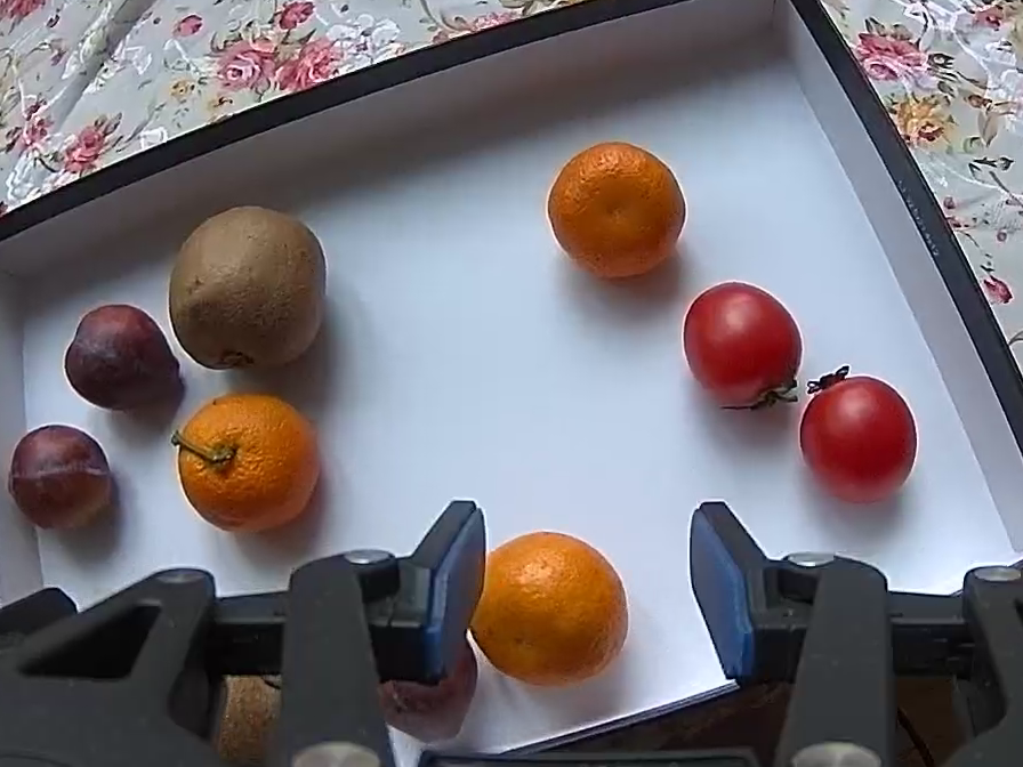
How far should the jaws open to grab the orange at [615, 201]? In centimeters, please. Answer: 3.9 cm.
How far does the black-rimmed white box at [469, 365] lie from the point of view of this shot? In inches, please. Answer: 10.5 in.
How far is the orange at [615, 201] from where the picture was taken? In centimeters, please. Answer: 25.0 cm.
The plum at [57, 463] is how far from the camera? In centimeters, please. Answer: 23.3 cm.
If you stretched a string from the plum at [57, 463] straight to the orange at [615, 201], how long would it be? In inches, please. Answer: 7.8 in.
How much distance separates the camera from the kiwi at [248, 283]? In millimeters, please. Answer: 236 mm.
